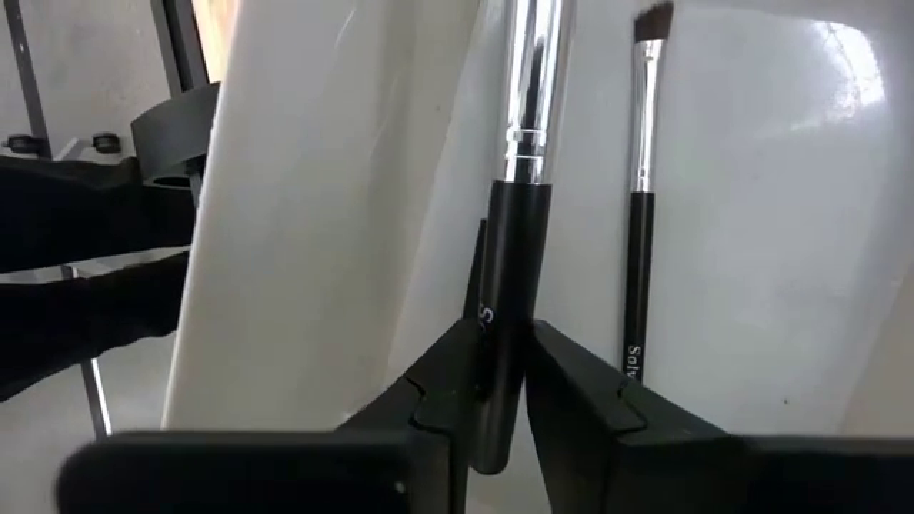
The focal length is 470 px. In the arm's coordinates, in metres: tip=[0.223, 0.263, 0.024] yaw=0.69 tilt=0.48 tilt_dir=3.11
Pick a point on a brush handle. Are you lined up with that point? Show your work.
Brush handle: at (643, 199)
Spot straight below the gripper: (502, 339)
Offset right in the picture ≈ 0.030 m
Offset up in the picture ≈ 0.035 m
Picture right, in the arm's axes = (cos(yaw), sin(yaw)) = (cos(0.69), sin(0.69)) = (0.771, 0.637)
Picture up, in the arm's axes = (-sin(yaw), cos(yaw)) = (-0.637, 0.771)
Move = offset right × picture right + offset up × picture up = 0.030 × (0.771, 0.637) + 0.035 × (-0.637, 0.771) = (0.001, 0.046) m
Goal = tip + move = (0.223, 0.263) + (0.001, 0.046) = (0.224, 0.309) m
Distance to move = √(0.001² + 0.046²) = 0.046 m
Lined up (within 0.02 m)? 0.046 ≥ 0.02, so no
